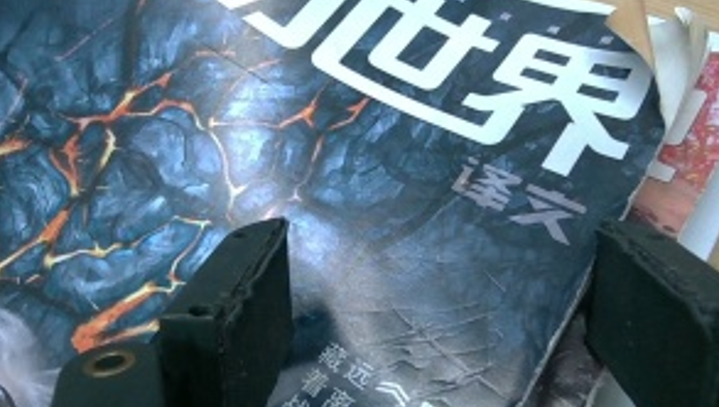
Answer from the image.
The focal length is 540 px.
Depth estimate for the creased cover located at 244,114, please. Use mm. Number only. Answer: 147
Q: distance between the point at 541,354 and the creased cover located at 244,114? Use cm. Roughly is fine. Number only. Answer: 10
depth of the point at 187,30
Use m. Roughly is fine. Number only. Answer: 0.16
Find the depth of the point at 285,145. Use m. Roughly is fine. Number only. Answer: 0.14
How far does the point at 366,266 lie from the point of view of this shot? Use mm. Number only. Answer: 114
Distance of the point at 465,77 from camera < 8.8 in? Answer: Yes
